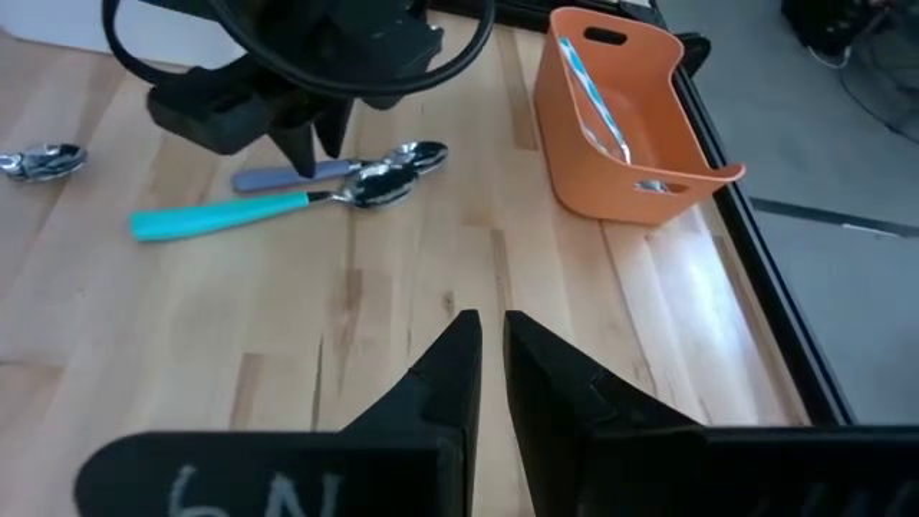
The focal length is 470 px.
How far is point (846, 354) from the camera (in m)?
1.545
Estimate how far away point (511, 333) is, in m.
0.097
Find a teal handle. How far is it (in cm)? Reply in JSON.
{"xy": [170, 223], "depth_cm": 29.5}
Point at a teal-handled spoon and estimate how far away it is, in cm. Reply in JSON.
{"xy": [378, 185], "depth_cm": 35.2}
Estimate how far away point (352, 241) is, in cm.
33.5
